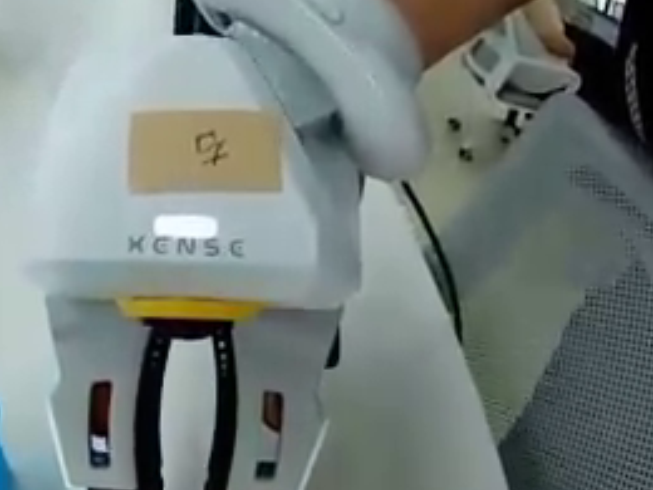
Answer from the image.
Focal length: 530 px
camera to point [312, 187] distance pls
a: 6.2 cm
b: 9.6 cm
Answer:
b
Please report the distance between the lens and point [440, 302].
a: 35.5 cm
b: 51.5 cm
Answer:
a
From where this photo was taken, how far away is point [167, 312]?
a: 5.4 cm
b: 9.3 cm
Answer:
b
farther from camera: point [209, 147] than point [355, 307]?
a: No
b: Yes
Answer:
a
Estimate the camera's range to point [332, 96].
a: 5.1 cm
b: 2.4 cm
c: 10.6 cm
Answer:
c
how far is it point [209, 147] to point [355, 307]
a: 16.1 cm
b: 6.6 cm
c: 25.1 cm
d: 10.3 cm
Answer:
c
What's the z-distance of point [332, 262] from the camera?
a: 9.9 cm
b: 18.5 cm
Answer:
a
